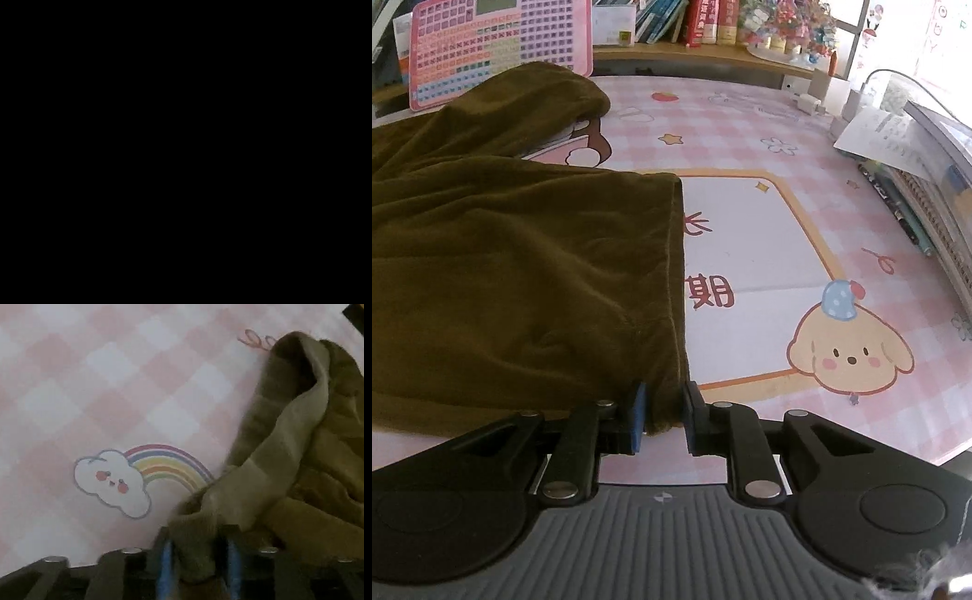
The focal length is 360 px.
Checking: how far is the point at 250,442 from my camera right now? (in mm) A rough figure will do.
=> The camera is 227 mm from the point at 250,442.
The point at 189,361 and the pink checked table mat @ 10,388: distance? (in mm) A rough figure will do.
=> ~122 mm
Say which is more distant from the camera: the point at 145,423 or the point at 102,525.
=> The point at 145,423 is the farther one.
If I'm looking through this camera, how far away is the pink checked table mat @ 10,388? (in mm) A rough figure will do.
=> Roughly 166 mm from the viewpoint.
I want to know how far the point at 21,381 is from the camera. (in mm) A rough figure will do.
=> Depth: 171 mm.
